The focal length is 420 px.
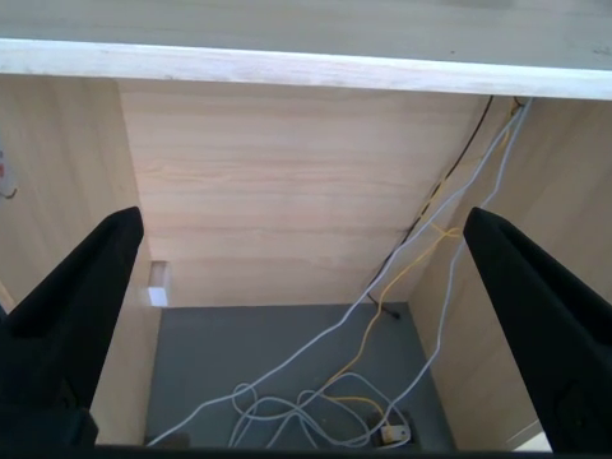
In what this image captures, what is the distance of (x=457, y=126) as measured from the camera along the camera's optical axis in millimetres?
843

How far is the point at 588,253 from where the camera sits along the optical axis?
0.678 meters

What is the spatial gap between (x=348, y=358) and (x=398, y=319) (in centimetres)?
19.6

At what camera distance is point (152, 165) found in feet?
2.560

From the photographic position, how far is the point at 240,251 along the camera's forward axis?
0.998 m

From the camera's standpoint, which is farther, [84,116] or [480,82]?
[84,116]

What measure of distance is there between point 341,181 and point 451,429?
661 mm

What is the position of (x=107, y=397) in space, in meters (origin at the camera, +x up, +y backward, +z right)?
(-0.259, -0.620, -0.305)

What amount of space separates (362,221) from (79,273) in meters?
0.913

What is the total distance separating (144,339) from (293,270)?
1.293ft

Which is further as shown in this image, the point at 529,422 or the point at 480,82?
the point at 529,422

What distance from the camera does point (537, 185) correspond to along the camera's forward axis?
0.769 meters

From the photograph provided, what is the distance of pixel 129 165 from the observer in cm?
74.0

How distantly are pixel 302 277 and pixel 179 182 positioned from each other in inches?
17.04

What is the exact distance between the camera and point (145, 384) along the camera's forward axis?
0.903 meters

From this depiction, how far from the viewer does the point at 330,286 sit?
1155 millimetres

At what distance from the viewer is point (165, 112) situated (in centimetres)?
71.3

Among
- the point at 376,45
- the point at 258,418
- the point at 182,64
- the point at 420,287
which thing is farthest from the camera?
the point at 420,287

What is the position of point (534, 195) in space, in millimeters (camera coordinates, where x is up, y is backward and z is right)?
(58, -776, 402)

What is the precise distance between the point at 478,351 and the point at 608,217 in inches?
16.02

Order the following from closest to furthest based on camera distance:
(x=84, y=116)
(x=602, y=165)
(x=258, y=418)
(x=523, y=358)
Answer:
(x=523, y=358) → (x=84, y=116) → (x=602, y=165) → (x=258, y=418)

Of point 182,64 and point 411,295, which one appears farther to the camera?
point 411,295

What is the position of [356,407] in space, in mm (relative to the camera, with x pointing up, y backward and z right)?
(-433, -1023, 119)
